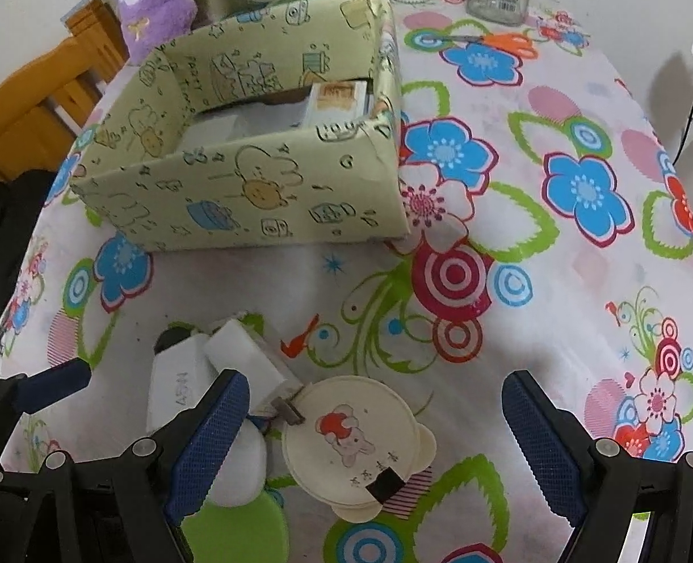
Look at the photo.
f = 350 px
### If you measured straight from the box at <242, 157> to the surface at <665, 175> with a ruler, what would you get?
around 337 mm

### From the camera, how far is the box at <242, 157>?
around 141 mm

### Is it the case that the surface at <665, 175> lies farther from the camera than the surface at <461, 459>? Reply YES or NO.
YES

### Depth estimate for the surface at <394, 515>, please.
around 159 mm

### whats closer to the camera the surface at <634, 121> or the surface at <332, 210>
the surface at <332, 210>

### What's the distance from my viewpoint to the surface at <454, 543>?
around 146 mm

